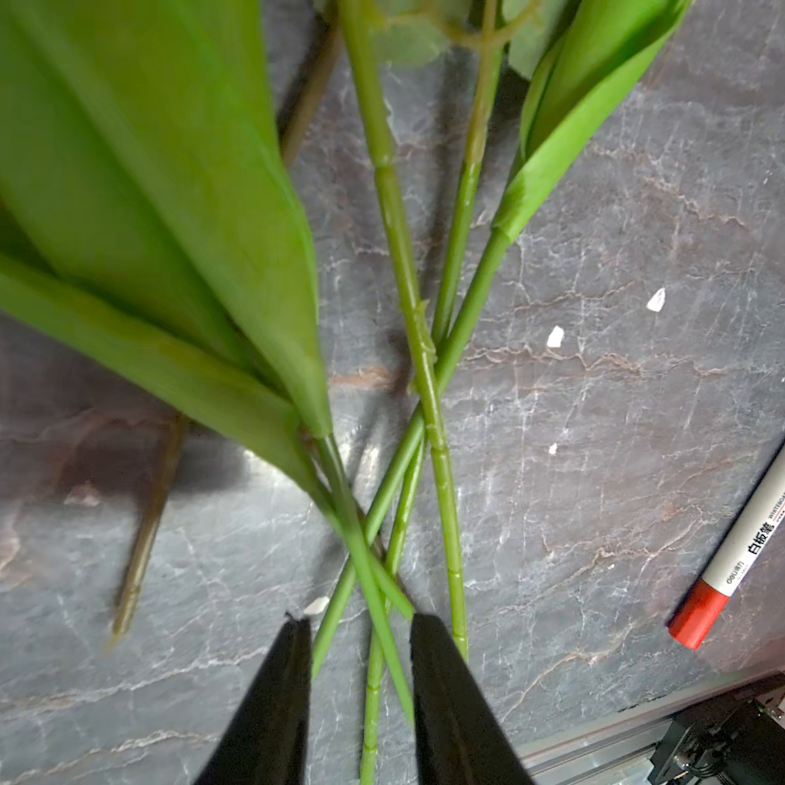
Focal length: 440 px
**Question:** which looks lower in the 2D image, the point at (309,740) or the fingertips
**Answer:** The point at (309,740)

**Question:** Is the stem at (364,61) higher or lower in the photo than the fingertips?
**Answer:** Higher

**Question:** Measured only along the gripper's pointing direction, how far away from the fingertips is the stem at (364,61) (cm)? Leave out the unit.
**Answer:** 4.3

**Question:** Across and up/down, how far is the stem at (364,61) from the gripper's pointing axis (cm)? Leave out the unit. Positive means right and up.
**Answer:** [0.1, 10.3]

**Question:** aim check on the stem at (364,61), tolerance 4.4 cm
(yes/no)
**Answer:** No

